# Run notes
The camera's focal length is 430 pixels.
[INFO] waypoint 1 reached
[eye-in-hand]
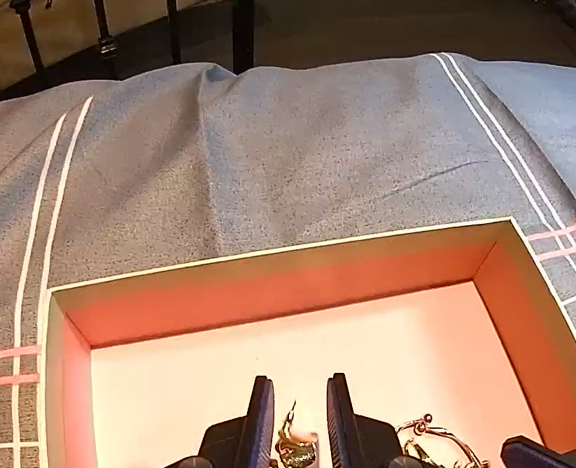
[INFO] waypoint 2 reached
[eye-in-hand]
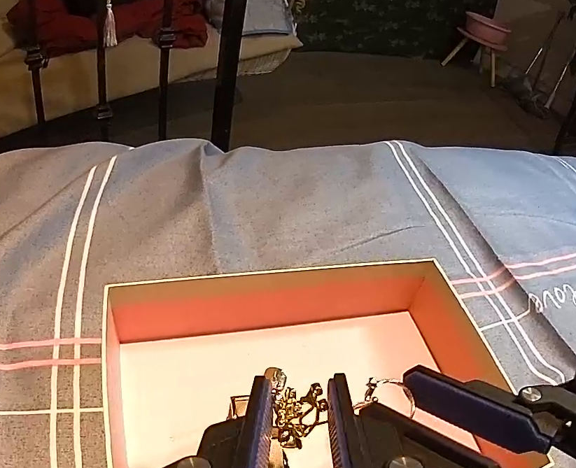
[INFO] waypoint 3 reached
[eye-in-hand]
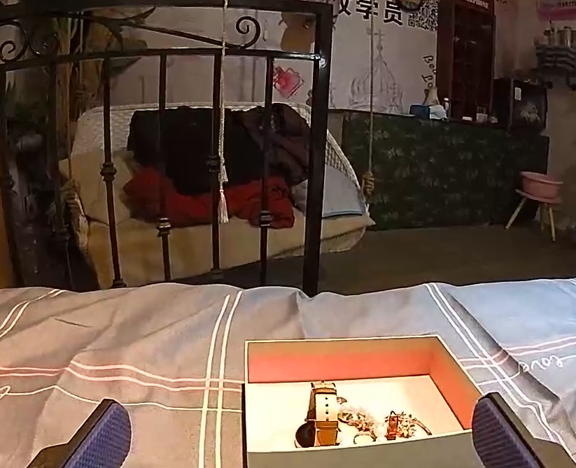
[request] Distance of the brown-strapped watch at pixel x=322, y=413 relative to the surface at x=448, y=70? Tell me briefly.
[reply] Approximately 316.6 cm.
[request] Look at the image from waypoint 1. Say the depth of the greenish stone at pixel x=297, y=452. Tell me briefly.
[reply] I'd say 15.5 cm.
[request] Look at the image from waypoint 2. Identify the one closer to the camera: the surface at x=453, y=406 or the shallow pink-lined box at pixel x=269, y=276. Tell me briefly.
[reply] The surface at x=453, y=406 is nearer the lens.
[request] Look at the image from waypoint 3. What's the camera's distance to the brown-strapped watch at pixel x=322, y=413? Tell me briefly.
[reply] Looks like 29.7 cm.
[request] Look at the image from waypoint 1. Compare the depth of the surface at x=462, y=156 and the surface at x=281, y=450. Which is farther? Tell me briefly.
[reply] That would be the surface at x=462, y=156.
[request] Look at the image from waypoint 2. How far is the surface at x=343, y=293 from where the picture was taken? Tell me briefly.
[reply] The camera is 25.9 cm from the surface at x=343, y=293.
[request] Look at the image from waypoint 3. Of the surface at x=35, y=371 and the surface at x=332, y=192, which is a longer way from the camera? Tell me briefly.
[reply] the surface at x=332, y=192
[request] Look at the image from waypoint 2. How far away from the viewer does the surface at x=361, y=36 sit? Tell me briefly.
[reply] Depth: 237.5 cm.
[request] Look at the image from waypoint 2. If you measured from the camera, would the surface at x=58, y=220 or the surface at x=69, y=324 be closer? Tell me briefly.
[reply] The surface at x=69, y=324 is closer.
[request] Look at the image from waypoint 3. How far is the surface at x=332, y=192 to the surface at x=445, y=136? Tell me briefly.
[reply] approx 141.7 cm
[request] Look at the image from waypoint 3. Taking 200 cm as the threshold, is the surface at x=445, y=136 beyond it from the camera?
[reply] Yes.
